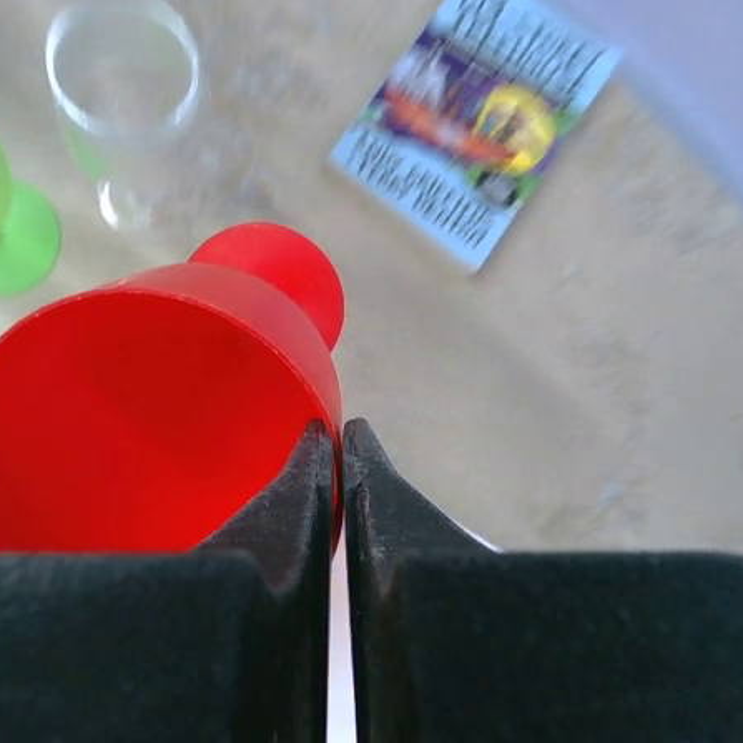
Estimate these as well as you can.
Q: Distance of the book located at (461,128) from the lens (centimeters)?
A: 46.1 centimeters
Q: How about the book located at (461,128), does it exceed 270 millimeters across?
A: No
